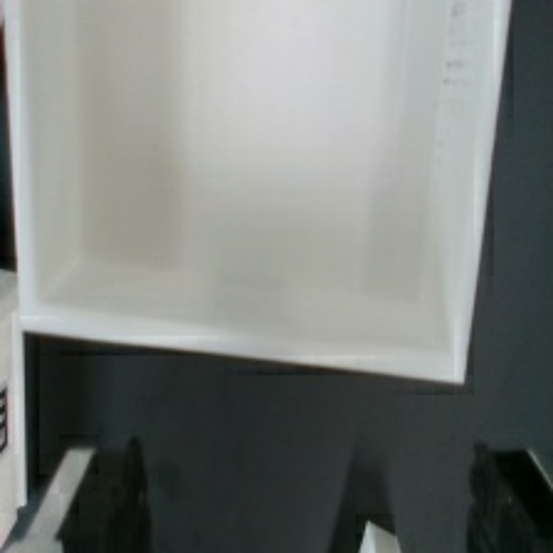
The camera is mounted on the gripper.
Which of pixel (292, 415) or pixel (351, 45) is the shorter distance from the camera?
Measured from the camera, the closer of pixel (292, 415) and pixel (351, 45) is pixel (351, 45).

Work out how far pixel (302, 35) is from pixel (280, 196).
The straight-line distance between pixel (302, 35) and pixel (280, 196) is 4.9 centimetres.

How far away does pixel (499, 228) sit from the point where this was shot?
Pixel (499, 228) appears at a camera distance of 22.5 centimetres.

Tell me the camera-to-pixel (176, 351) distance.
From the lens, pixel (176, 351) is about 23.0 centimetres away.

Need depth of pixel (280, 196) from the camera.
In camera coordinates, pixel (280, 196) has a depth of 21.6 centimetres.

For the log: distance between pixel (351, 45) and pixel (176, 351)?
Between pixel (351, 45) and pixel (176, 351), the distance is 13.9 centimetres.

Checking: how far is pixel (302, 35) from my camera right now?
Pixel (302, 35) has a depth from the camera of 20.5 centimetres.

